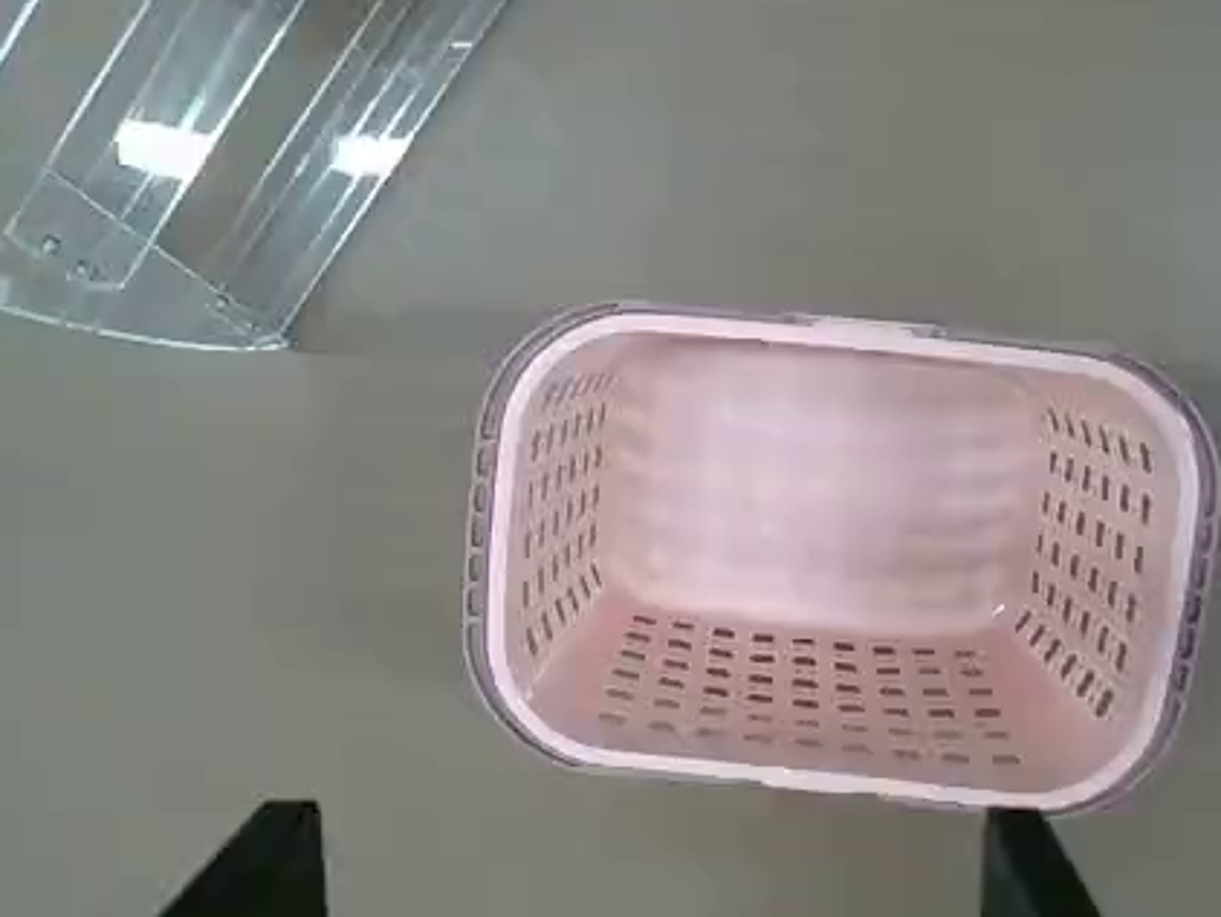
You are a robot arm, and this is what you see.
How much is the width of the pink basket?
About 19.8 cm
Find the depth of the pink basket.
About 63.0 cm
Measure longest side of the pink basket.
About 29.8 cm
